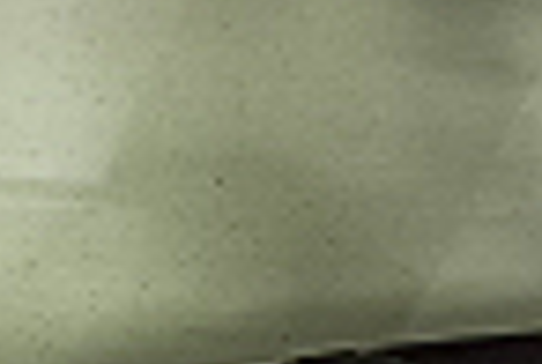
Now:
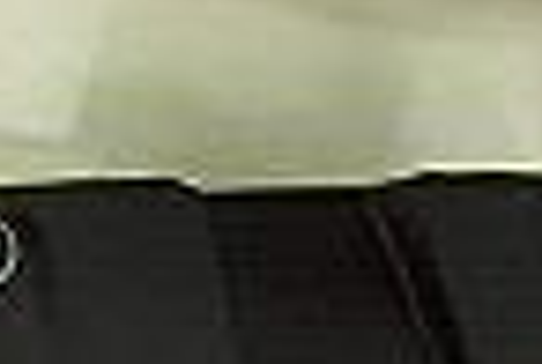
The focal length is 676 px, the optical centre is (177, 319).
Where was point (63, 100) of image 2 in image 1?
[141, 179]
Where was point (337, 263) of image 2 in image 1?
out of view
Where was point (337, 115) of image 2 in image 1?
[465, 187]
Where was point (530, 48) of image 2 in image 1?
out of view
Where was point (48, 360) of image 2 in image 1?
out of view
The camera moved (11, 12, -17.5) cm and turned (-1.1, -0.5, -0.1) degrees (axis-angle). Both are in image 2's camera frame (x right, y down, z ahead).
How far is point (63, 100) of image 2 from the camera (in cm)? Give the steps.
Same point in image 1: (141, 179)
Lens distortion: small
With the camera's turn undone = (141, 179) rotated by (1.1, 0.5, 0.1) degrees = (147, 165)
Disparity in x = 147 - 63 = 84 px
Pixels from centre = 147 - 177 = -30 px
Depth = (focal length * move right - pixels from centre * move ahead) / disparity = (676 * 11 - (-30) * (-17.5)) / 84 = (7436 - 525) / 84 = 6911 / 84 = 82.3 cm
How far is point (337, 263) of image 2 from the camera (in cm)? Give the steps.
Same point in image 1: out of view, so can't triangulate
Depth by eye: about 56.9 cm
